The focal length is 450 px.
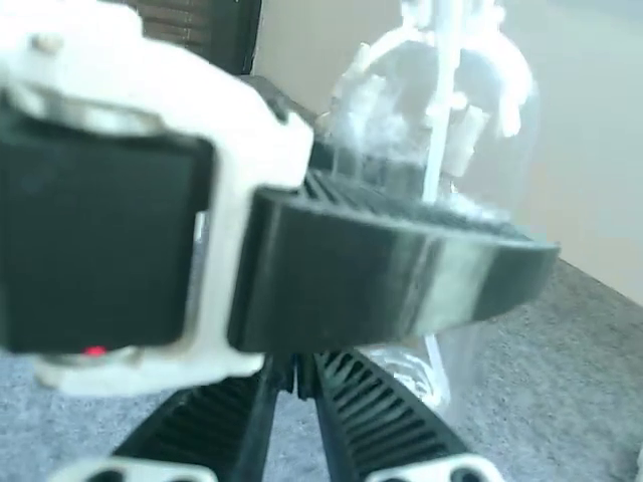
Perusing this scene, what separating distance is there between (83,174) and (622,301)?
1.470 feet

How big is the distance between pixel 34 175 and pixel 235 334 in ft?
0.101

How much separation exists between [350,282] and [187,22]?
0.685 meters

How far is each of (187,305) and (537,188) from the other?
17.51 inches

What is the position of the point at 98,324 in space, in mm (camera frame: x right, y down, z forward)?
(-31, 11, 60)

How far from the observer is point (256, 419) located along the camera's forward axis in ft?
0.298

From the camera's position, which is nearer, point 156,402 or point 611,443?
point 156,402

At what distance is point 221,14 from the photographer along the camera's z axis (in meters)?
0.653

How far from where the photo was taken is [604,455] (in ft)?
0.821

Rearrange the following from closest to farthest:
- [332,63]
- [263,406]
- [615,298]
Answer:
[263,406]
[615,298]
[332,63]

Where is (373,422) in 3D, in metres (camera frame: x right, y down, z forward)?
(0.008, 0.035, 0.089)

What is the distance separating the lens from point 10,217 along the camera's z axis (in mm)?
51

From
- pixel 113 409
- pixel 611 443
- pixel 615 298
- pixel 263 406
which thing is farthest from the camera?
pixel 615 298

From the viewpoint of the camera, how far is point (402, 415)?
0.295ft

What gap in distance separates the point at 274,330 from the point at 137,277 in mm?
19

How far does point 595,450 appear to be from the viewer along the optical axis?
251mm

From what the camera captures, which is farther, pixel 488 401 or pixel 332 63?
pixel 332 63

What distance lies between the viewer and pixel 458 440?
0.270ft

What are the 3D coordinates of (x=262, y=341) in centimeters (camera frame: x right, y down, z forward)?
(-1.0, 1.4, 6.3)

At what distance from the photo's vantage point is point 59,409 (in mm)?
198

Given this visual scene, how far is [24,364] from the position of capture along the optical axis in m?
0.212

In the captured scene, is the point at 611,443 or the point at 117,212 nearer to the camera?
the point at 117,212
